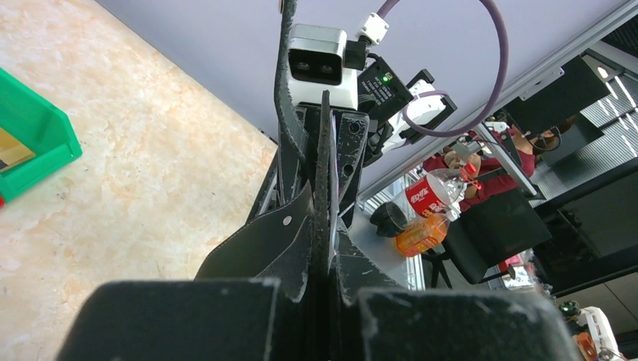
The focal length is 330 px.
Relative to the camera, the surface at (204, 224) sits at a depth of 23.6 inches.
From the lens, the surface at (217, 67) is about 33.6 inches away.
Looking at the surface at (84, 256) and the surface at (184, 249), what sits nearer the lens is the surface at (84, 256).
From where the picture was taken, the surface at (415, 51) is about 30.2 inches away.
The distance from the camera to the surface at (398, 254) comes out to 40.0 inches.
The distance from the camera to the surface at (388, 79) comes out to 12.6 inches.
